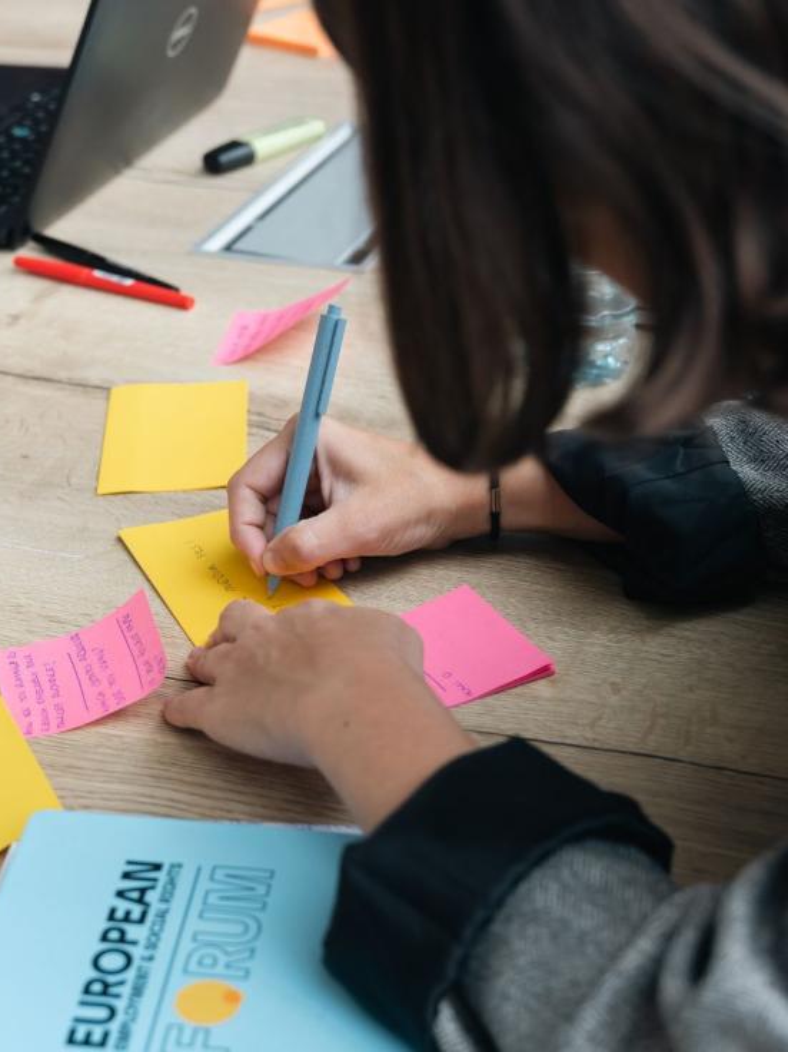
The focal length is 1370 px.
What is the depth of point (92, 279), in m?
1.157
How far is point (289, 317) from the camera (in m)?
1.076
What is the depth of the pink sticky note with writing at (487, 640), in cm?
75.4
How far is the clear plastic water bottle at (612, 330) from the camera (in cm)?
103.6
